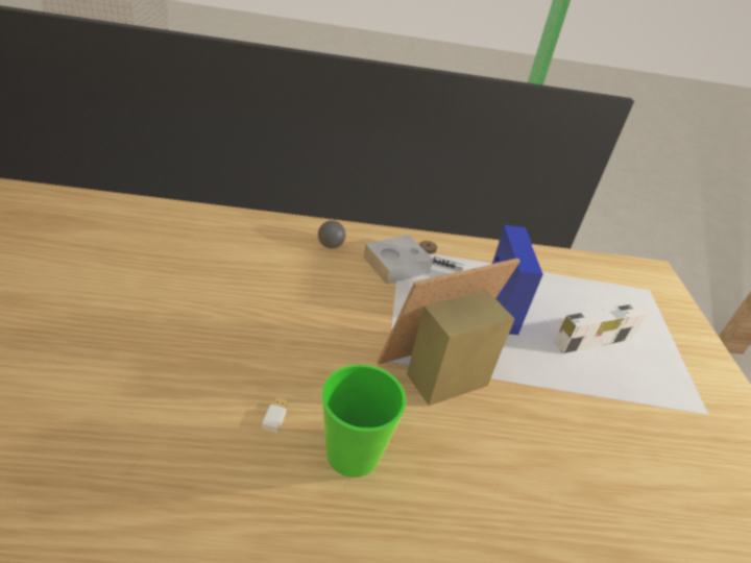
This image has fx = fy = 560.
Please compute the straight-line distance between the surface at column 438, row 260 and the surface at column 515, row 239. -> about 0.130 meters
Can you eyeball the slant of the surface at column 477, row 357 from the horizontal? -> about 90°
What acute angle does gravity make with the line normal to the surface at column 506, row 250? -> about 89°
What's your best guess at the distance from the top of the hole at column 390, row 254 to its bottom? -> about 0.004 meters
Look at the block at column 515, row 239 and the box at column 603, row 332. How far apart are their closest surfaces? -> about 0.044 meters
